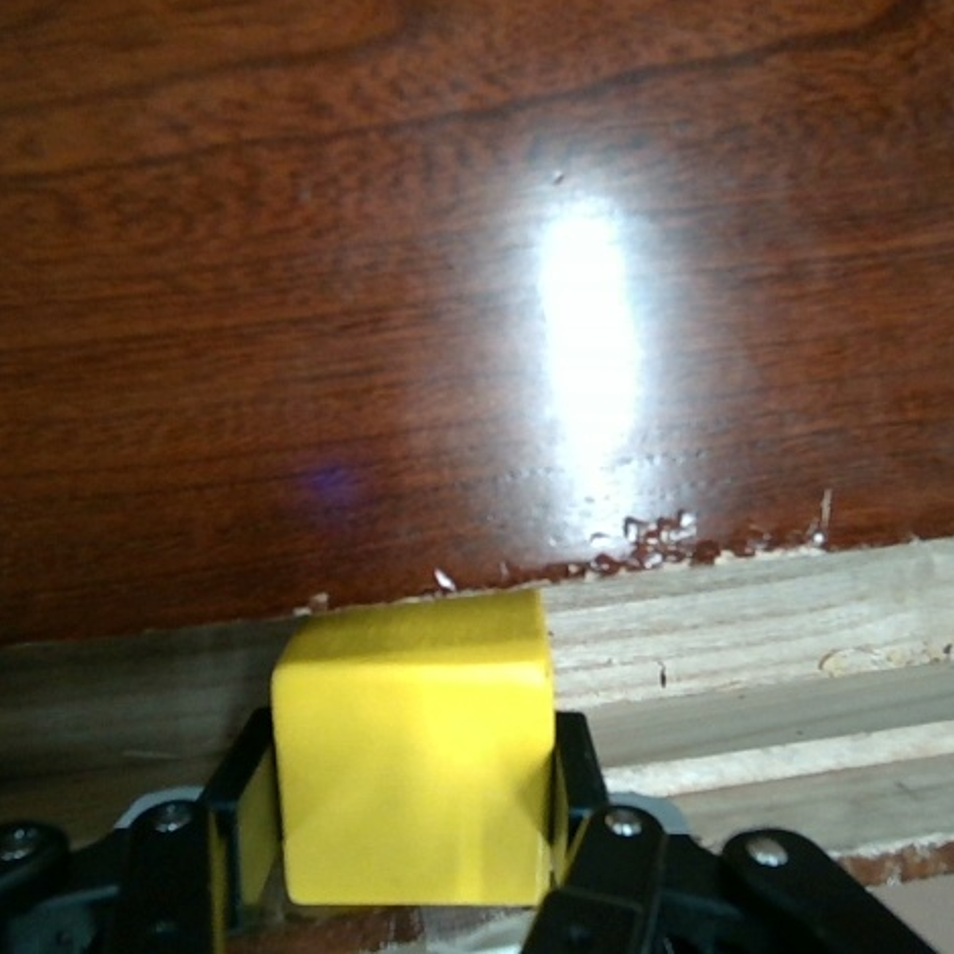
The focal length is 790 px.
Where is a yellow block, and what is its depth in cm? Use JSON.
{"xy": [413, 752], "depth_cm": 13.8}
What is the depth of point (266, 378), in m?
0.130
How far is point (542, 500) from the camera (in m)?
0.137
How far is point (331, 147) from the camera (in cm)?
13.0
